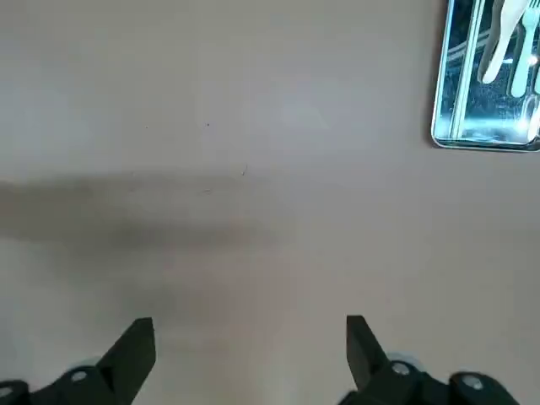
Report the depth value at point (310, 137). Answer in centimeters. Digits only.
55.4
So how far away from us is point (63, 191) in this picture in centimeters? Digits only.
56.6
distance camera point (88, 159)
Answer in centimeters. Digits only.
55.7
